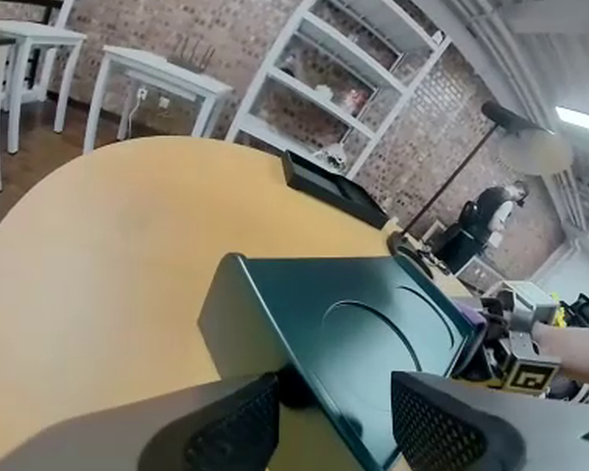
So how far away from us is the tray at 356,325 in this picture?
135 millimeters
Can you estimate how far the tray at 356,325 is from the surface at 435,424?
76 millimeters
Find the depth of the surface at 228,75.
2023 millimeters
Tell me the distance from the camera to the surface at 256,180.
488 millimeters
Depth estimate for the surface at 343,127, please.
2294 millimeters
